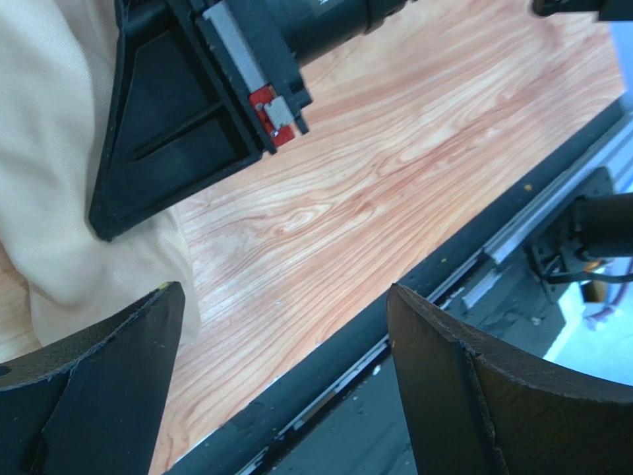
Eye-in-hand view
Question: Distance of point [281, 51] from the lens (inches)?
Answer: about 5.3 inches

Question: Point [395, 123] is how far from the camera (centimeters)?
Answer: about 31.8 centimeters

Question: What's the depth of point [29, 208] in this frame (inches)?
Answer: about 6.5 inches

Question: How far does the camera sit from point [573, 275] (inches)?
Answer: about 16.9 inches

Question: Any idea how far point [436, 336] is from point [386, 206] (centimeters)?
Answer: about 21.2 centimeters

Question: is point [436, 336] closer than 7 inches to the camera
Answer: yep

